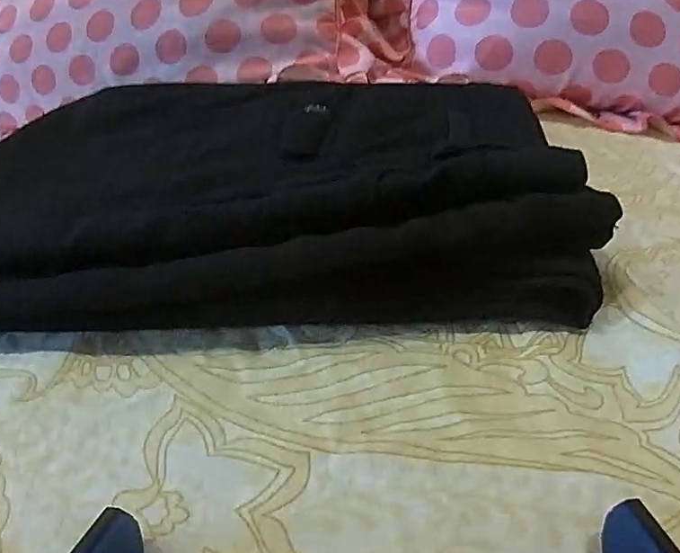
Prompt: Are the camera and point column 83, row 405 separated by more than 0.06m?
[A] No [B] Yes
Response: B

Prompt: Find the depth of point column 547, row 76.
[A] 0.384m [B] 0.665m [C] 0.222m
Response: A

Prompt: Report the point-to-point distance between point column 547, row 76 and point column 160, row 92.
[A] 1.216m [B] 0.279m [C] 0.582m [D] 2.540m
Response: B

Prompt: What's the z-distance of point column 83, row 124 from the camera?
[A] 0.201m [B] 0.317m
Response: B

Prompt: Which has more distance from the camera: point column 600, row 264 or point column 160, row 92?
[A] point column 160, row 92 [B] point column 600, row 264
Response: A

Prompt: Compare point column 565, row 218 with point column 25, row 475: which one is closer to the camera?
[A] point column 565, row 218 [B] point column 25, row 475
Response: B

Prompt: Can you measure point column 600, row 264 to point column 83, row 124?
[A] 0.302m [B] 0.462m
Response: A

